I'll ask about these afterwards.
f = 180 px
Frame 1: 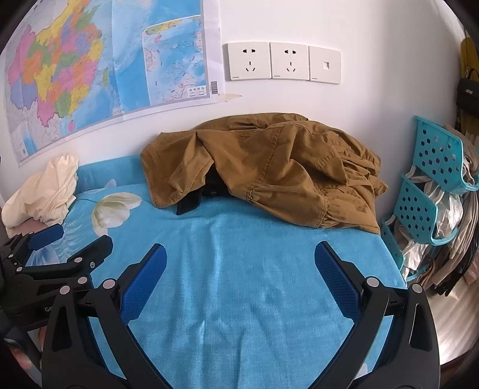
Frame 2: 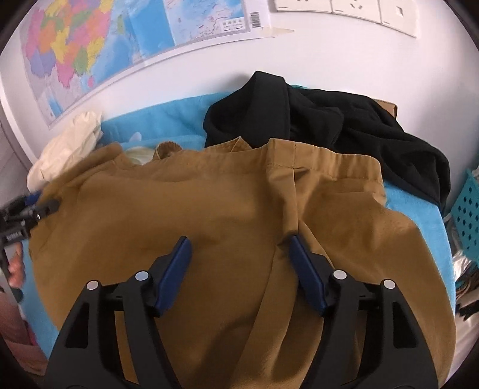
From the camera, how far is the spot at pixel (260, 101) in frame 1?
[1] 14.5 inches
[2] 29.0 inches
1
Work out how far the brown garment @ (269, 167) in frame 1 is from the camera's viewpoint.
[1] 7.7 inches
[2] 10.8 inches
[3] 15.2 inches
2
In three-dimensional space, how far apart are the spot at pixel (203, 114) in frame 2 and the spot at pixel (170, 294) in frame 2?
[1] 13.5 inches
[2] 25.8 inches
1
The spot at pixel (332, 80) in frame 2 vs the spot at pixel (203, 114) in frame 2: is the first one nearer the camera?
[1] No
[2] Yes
2
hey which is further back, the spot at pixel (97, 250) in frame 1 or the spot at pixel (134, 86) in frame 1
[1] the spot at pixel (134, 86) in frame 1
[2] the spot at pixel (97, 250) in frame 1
1
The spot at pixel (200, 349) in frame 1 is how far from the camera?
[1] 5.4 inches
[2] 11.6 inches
1
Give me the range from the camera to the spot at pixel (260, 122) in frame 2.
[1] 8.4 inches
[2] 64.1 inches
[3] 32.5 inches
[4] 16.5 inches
1
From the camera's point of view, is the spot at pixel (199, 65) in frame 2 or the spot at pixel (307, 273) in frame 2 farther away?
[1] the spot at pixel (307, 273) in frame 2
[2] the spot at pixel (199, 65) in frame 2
2
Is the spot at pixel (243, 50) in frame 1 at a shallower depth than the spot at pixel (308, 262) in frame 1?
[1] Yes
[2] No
2
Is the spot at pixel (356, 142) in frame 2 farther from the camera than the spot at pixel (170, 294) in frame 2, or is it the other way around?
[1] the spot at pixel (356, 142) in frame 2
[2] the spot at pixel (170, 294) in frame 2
1
